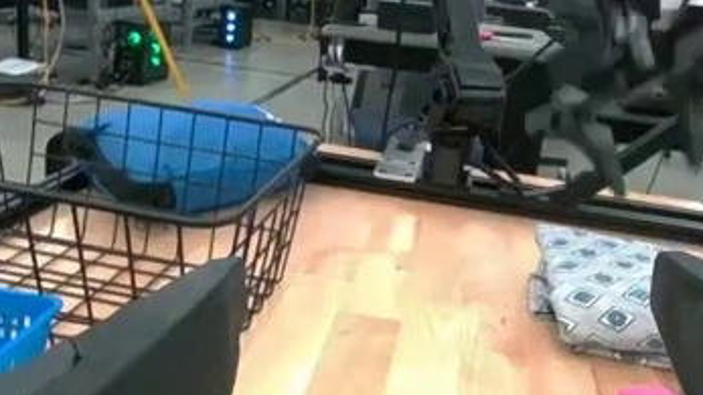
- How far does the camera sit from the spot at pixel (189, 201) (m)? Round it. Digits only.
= 0.60
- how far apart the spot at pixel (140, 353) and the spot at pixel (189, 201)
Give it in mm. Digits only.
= 536
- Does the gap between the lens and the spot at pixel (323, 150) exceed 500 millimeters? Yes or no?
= yes
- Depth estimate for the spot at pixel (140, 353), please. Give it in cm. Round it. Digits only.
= 7
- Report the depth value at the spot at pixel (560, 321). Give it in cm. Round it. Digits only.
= 48
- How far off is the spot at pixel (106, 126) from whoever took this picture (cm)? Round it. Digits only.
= 63
